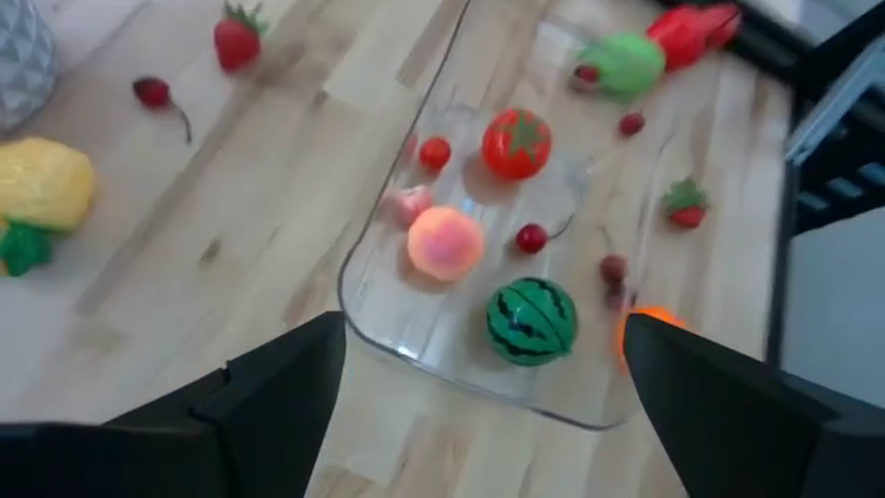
### To bring the tomato seen at x=517, y=140 to the yellow fruit seen at x=47, y=174, should the robot move it toward the left or the right side of the image? Answer in JSON.
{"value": "left"}

### width of the tomato seen at x=517, y=140 less than 2 cm? Answer in JSON.
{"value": false}

### With the tomato seen at x=517, y=140 as the goal, is the required motion of the white faceted plant pot seen at x=29, y=74 to the left or to the right in the image? Answer in JSON.
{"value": "right"}

